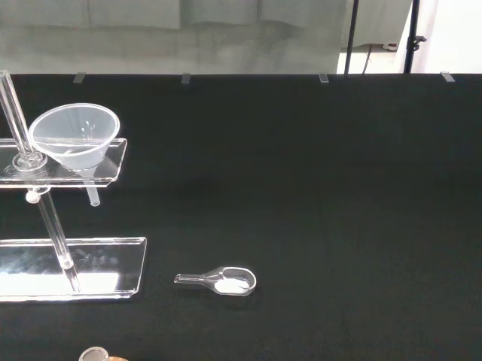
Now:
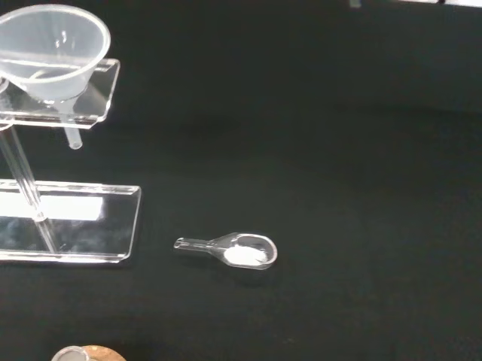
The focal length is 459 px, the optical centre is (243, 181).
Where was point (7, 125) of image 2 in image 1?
[46, 189]
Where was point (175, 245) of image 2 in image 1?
[174, 280]
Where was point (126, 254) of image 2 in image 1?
[135, 290]
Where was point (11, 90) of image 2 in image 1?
[50, 164]
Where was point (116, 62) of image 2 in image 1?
[124, 139]
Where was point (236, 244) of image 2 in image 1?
[224, 277]
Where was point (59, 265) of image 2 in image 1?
[83, 302]
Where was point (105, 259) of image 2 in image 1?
[119, 295]
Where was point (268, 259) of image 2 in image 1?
[249, 287]
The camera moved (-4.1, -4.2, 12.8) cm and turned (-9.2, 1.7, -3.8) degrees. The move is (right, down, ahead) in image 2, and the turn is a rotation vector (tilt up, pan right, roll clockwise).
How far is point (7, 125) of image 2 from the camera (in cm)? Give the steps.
Same point in image 1: (46, 189)
Lens distortion: small
Corrected for the turn = (46, 189) rotated by (9.2, -1.7, 3.8) degrees = (29, 101)
Disparity in y = 101 - 125 = -24 px
Pixels from centre = 101 - 181 = -80 px
Depth = (focal length * move down - pixels from centre * move ahead) / disparity = (459 * (-4.2) - (-80) * 12.8) / (-24) = (-1927.8 - (-1024)) / (-24) = -903.8 / (-24) = 37.7 cm
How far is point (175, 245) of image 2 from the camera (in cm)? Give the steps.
Same point in image 1: (174, 280)
Lens distortion: small
Corrected for the turn = (174, 280) rotated by (9.2, -1.7, 3.8) degrees = (158, 200)
Disparity in y = 200 - 245 = -45 px
Pixels from centre = 200 - 181 = 19 px
Depth = (focal length * move down - pixels from centre * move ahead) / disparity = (459 * (-4.2) - 19 * 12.8) / (-45) = (-1927.8 - 243.2) / (-45) = -2171 / (-45) = 48.2 cm
